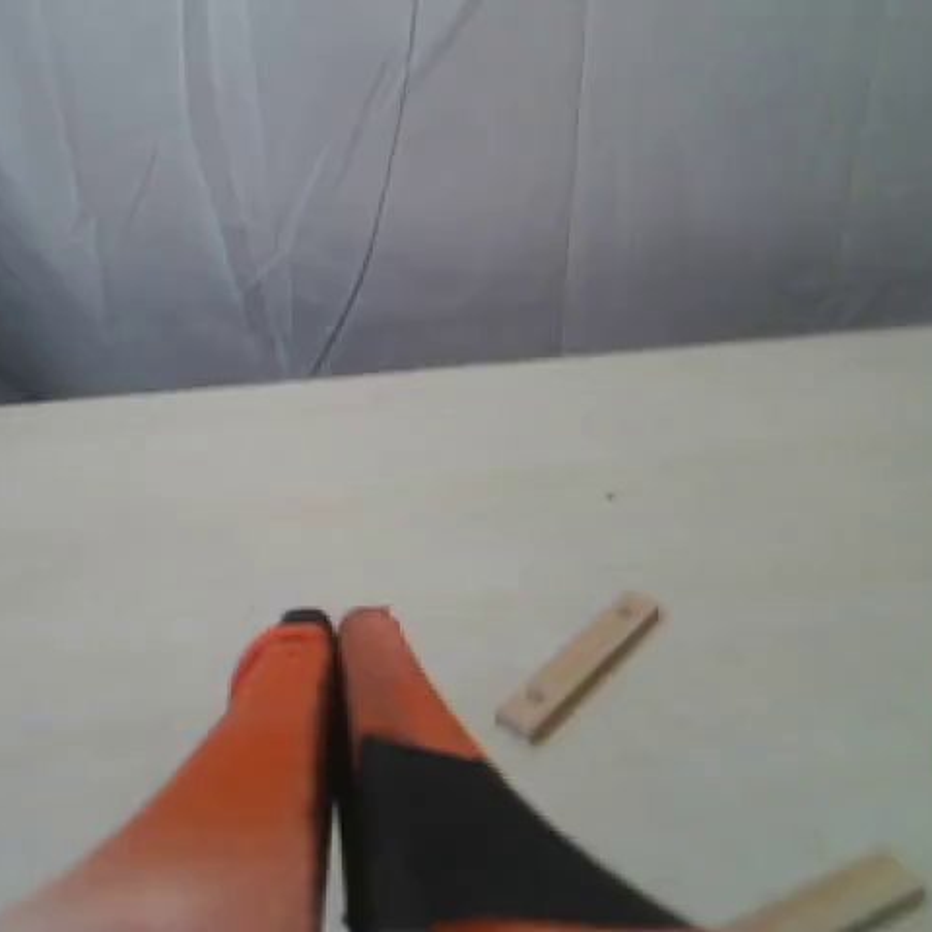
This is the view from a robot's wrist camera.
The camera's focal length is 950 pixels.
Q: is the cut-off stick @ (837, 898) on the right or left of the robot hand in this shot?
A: right
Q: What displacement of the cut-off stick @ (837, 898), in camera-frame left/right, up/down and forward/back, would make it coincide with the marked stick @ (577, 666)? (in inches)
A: left 2 inches, up 2 inches, forward 4 inches
